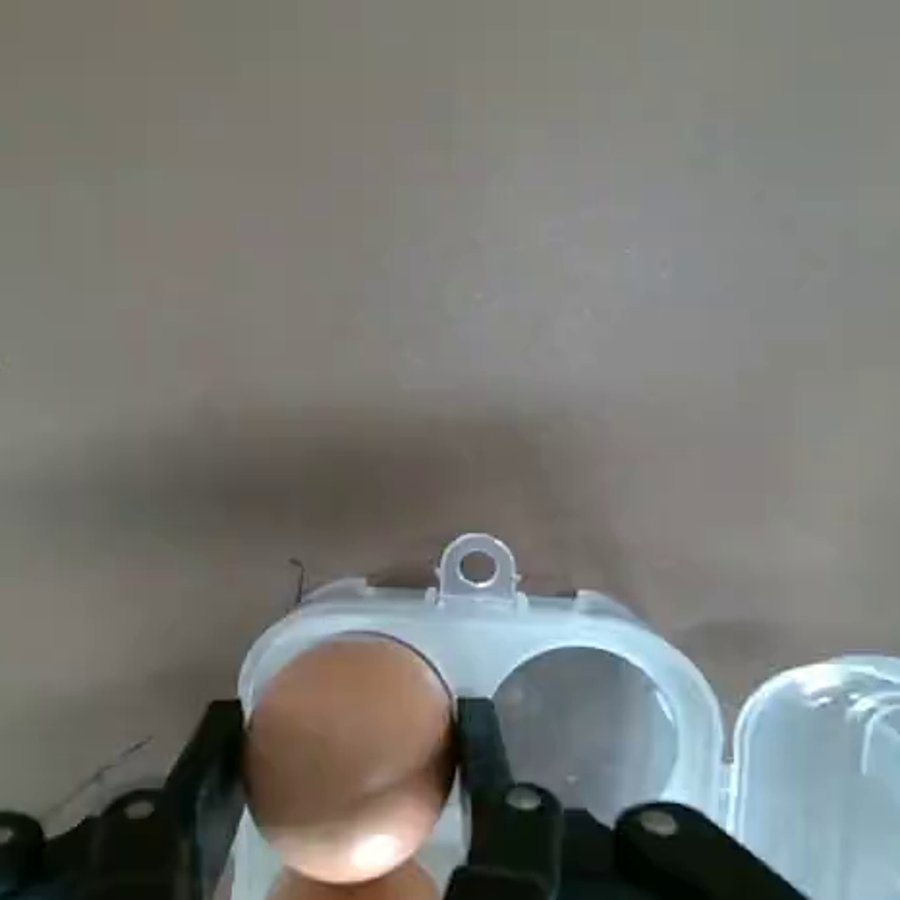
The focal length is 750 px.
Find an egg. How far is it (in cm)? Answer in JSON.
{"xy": [348, 752], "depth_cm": 13.1}
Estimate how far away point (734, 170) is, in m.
0.17
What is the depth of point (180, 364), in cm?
18.1
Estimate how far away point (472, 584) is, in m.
0.16
